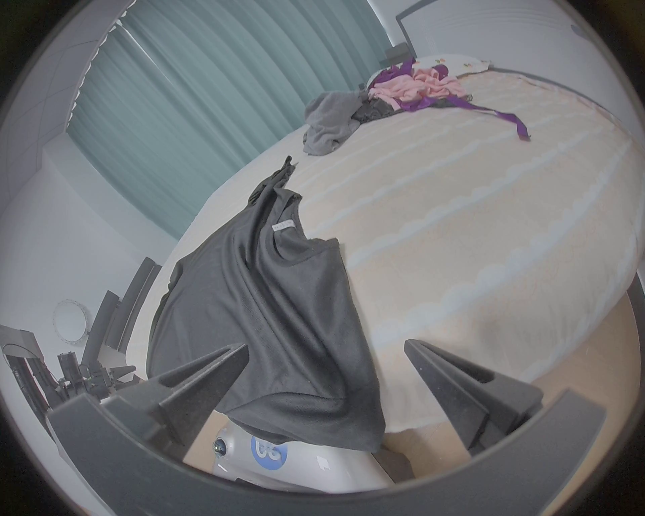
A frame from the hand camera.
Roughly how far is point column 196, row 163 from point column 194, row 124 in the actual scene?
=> I get 41.0 cm.
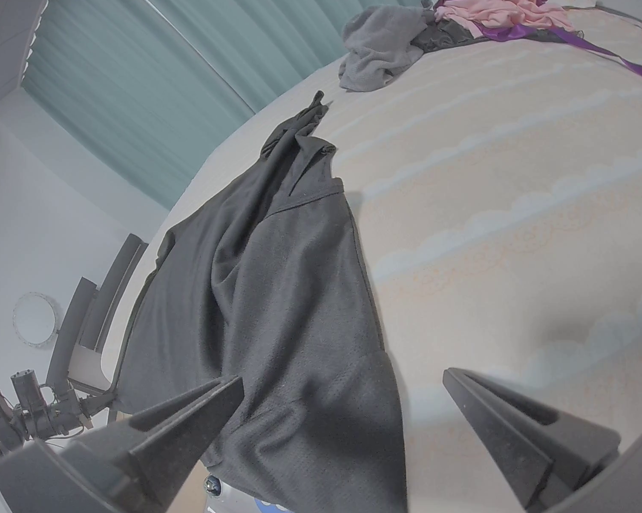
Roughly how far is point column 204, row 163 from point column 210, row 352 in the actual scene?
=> I get 138.0 cm.
